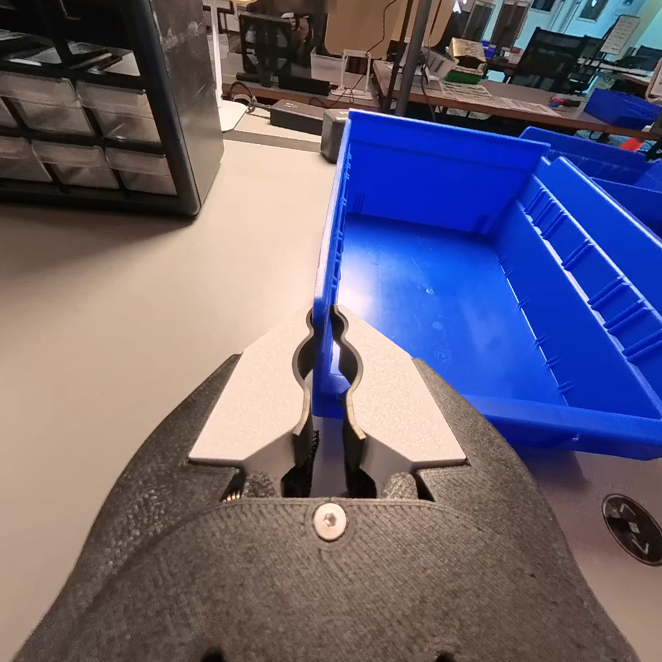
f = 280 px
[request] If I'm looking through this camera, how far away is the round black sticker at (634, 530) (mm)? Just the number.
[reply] 165
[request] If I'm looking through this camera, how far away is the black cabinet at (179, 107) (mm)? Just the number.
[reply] 239
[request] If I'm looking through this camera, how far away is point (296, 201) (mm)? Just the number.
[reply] 355
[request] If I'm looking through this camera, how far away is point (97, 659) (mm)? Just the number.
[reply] 36
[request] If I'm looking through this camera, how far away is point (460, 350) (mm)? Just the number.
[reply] 234
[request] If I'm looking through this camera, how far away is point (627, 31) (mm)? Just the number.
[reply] 3472
